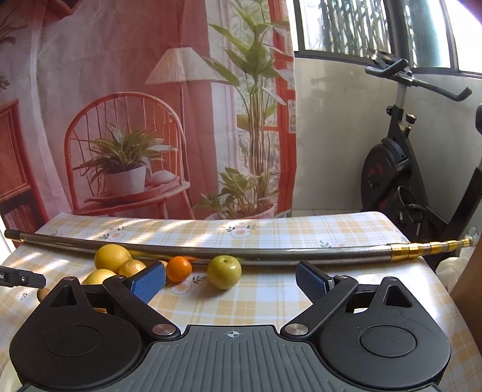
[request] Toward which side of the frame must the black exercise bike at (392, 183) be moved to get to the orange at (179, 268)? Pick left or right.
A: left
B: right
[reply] A
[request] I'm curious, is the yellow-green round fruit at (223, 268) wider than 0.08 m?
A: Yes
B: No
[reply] B
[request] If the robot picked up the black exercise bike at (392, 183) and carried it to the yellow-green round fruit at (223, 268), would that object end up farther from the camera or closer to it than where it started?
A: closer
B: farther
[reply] A
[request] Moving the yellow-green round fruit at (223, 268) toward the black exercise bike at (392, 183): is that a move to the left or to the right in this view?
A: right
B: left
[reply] A
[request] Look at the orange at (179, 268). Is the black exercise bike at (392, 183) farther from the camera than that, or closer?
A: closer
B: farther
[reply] B
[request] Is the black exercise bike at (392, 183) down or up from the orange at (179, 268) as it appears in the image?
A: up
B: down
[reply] A
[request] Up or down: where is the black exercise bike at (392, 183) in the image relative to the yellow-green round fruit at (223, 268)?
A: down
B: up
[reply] B
